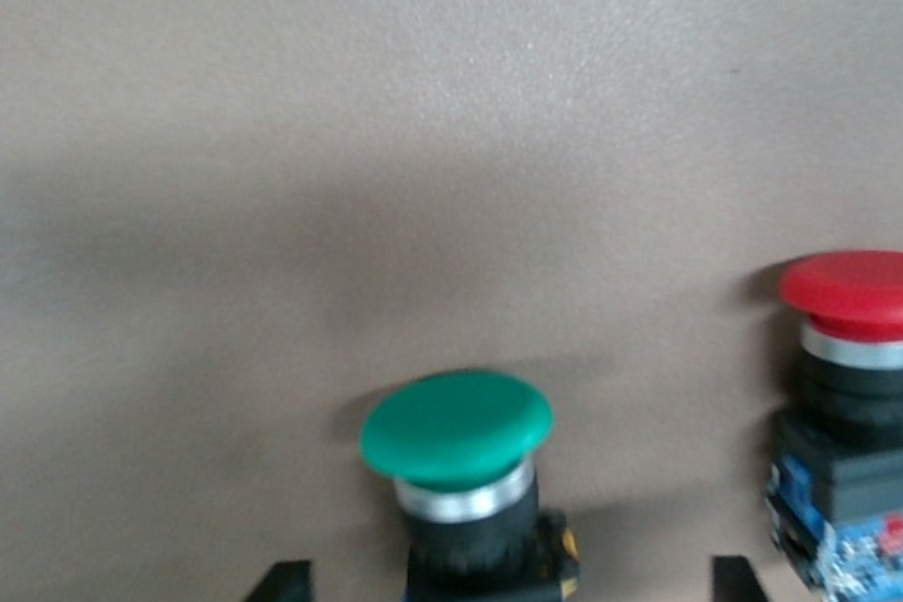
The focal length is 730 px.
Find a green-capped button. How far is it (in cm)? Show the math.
Pixel: (453, 430)
Opposite edges: (365, 457), (549, 404)
Apparent size = √((549 - 365)² + (457 - 404)²) = 191 px
True size ≈ 3.7 cm
Distance = focal length × true size / apparent size = 730 × 3.7 / 191 = 14.1 cm
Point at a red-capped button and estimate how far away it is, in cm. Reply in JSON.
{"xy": [860, 294], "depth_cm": 14.3}
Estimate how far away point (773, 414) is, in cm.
17.3
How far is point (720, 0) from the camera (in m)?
0.147
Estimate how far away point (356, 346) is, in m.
0.151
